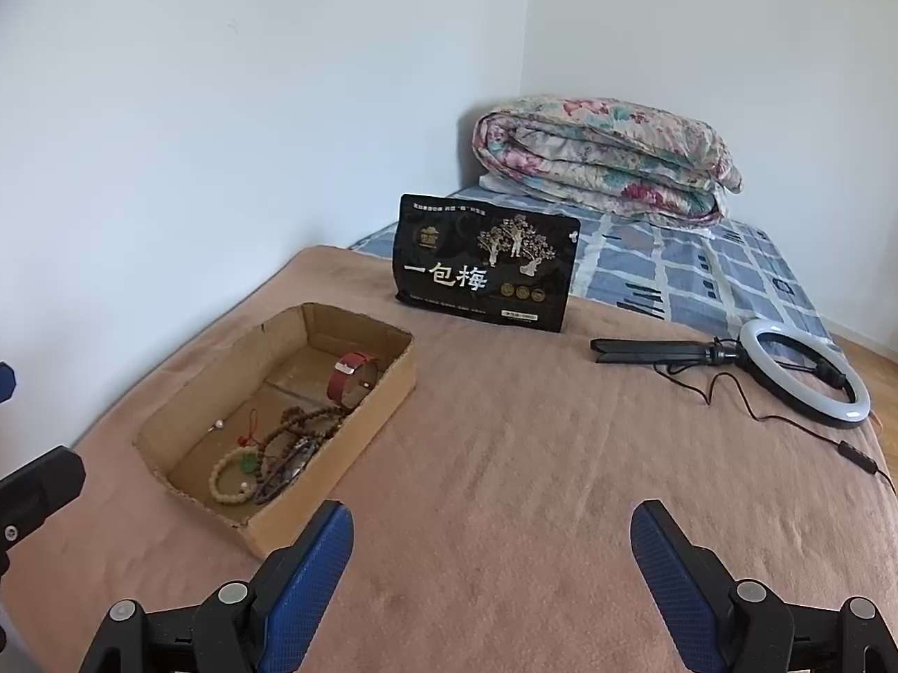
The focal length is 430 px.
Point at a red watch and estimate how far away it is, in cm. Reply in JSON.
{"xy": [352, 379], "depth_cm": 37.9}
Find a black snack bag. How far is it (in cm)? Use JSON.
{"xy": [479, 260], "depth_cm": 52.9}
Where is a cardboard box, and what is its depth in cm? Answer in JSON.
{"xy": [279, 366], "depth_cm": 45.1}
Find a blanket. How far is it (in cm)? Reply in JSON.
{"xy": [617, 157], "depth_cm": 98.5}
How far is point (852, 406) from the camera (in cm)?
44.2
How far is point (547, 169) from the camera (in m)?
1.05
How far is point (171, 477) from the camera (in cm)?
31.8
